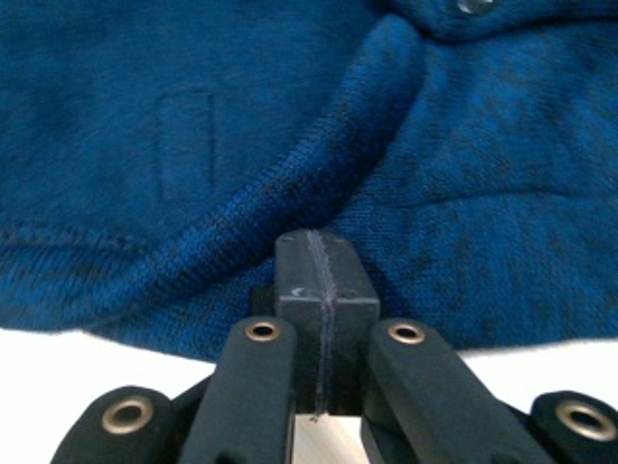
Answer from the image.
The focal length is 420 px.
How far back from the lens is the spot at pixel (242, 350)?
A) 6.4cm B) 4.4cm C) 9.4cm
A
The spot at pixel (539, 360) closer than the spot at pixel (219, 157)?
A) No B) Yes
B
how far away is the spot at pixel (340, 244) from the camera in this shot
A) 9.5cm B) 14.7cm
A
